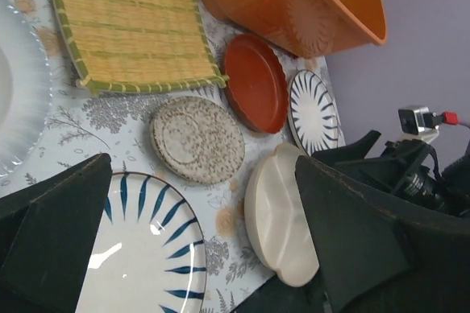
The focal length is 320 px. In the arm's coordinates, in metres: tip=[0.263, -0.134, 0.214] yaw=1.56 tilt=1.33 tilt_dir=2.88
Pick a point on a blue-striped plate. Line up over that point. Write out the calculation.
Blue-striped plate: at (146, 264)
Spot straight below the gripper: (49, 193)
Error right in the picture ~ 0.109 m
Error up in the picture ~ -0.062 m
Picture right, in the arm's axes = (cos(yaw), sin(yaw)) = (cos(1.56), sin(1.56)) = (0.011, 1.000)
Picture up, in the arm's axes = (-sin(yaw), cos(yaw)) = (-1.000, 0.011)
Move = error right * picture right + error up * picture up = 0.109 * (0.011, 1.000) + (-0.062) * (-1.000, 0.011) = (0.063, 0.108) m
Goal = tip + move = (0.263, -0.134) + (0.063, 0.108) = (0.326, -0.026) m
Length of the move = sqrt(0.063**2 + 0.108**2) = 0.125 m
Already lined up (within 0.02 m)? 0.125 >= 0.02, so no
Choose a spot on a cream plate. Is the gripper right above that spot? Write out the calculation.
Cream plate: at (277, 226)
Spot straight below the gripper: (49, 193)
Error right in the picture ~ 0.331 m
Error up in the picture ~ -0.019 m
Picture right, in the arm's axes = (cos(yaw), sin(yaw)) = (cos(1.56), sin(1.56)) = (0.011, 1.000)
Picture up, in the arm's axes = (-sin(yaw), cos(yaw)) = (-1.000, 0.011)
Move = error right * picture right + error up * picture up = 0.331 * (0.011, 1.000) + (-0.019) * (-1.000, 0.011) = (0.023, 0.331) m
Goal = tip + move = (0.263, -0.134) + (0.023, 0.331) = (0.286, 0.197) m
Length of the move = sqrt(0.023**2 + 0.331**2) = 0.332 m
Lined up (within 0.02 m)? 0.332 >= 0.02, so no
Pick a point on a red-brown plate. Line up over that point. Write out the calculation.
Red-brown plate: at (257, 95)
Spot straight below the gripper: (49, 193)
Error right in the picture ~ 0.315 m
Error up in the picture ~ 0.196 m
Picture right, in the arm's axes = (cos(yaw), sin(yaw)) = (cos(1.56), sin(1.56)) = (0.011, 1.000)
Picture up, in the arm's axes = (-sin(yaw), cos(yaw)) = (-1.000, 0.011)
Move = error right * picture right + error up * picture up = 0.315 * (0.011, 1.000) + 0.196 * (-1.000, 0.011) = (-0.193, 0.317) m
Goal = tip + move = (0.263, -0.134) + (-0.193, 0.317) = (0.070, 0.183) m
Length of the move = sqrt((-0.193)**2 + 0.317**2) = 0.371 m
Already lined up (within 0.02 m)? 0.371 >= 0.02, so no
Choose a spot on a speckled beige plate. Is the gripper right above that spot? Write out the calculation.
Speckled beige plate: at (198, 140)
Spot straight below the gripper: (49, 193)
Error right in the picture ~ 0.176 m
Error up in the picture ~ 0.086 m
Picture right, in the arm's axes = (cos(yaw), sin(yaw)) = (cos(1.56), sin(1.56)) = (0.011, 1.000)
Picture up, in the arm's axes = (-sin(yaw), cos(yaw)) = (-1.000, 0.011)
Move = error right * picture right + error up * picture up = 0.176 * (0.011, 1.000) + 0.086 * (-1.000, 0.011) = (-0.084, 0.177) m
Goal = tip + move = (0.263, -0.134) + (-0.084, 0.177) = (0.179, 0.043) m
Length of the move = sqrt((-0.084)**2 + 0.177**2) = 0.196 m
Lined up (within 0.02 m)? 0.196 >= 0.02, so no
